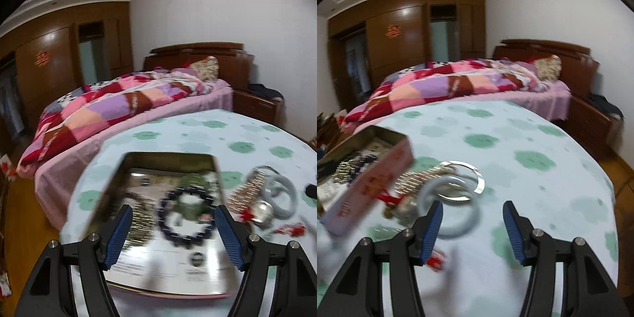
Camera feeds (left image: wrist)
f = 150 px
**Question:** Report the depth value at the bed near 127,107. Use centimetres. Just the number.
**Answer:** 88.6

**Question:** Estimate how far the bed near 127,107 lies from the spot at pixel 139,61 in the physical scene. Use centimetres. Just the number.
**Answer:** 280.2

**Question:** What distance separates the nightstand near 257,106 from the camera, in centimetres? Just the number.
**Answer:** 124.5

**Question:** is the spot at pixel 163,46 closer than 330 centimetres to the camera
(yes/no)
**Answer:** yes

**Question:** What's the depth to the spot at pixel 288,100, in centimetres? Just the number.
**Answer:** 115.6

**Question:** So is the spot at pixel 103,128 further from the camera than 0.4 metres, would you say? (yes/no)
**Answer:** yes

